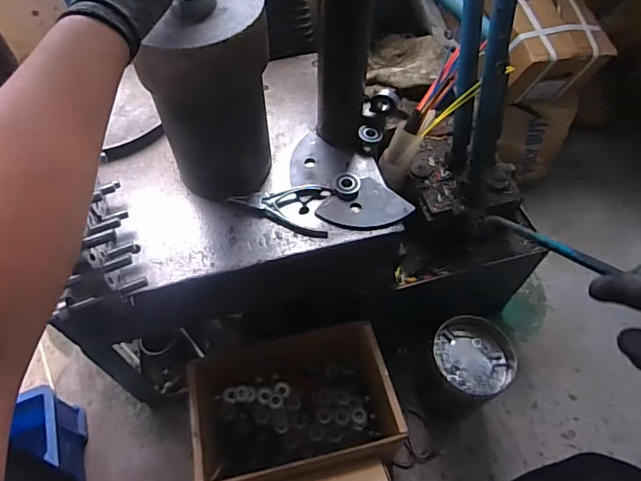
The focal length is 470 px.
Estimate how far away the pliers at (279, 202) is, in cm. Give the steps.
Edges: (227, 198), (320, 198)
Physical size parallel to the image plane ≈ 12.4 cm
Size in the image = 320 - 227 = 93 px
Distance from the camera = focal length * physical size / size in the image = 470 * 12.4 / 93 = 62.7 cm
